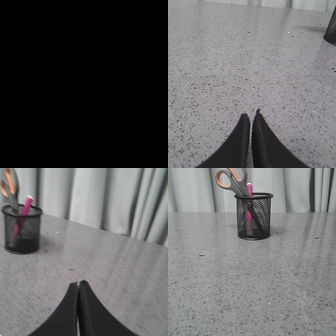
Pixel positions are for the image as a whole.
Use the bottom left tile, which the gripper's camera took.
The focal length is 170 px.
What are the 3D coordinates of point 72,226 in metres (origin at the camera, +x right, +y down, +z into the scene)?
(-0.042, -0.092, 0.614)

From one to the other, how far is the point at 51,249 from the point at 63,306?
36.7 cm

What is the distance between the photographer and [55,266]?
1.230 ft

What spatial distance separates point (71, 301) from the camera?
0.086m

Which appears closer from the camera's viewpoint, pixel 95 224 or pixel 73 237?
pixel 73 237

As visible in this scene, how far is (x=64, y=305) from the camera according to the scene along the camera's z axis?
0.083 meters

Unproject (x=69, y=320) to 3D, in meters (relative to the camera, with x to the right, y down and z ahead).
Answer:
(-0.006, 0.028, 0.071)

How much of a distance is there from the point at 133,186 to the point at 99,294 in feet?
1.377

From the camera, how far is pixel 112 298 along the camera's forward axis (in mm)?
318

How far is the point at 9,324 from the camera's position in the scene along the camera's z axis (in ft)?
0.774

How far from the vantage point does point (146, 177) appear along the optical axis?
1.778 feet

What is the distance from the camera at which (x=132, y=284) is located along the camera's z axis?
0.366 meters

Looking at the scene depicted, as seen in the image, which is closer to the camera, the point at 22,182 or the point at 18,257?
the point at 18,257

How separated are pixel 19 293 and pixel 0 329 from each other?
6.8 centimetres

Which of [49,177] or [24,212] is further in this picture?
[49,177]

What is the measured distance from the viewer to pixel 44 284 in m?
0.318

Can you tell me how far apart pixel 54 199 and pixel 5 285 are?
442mm
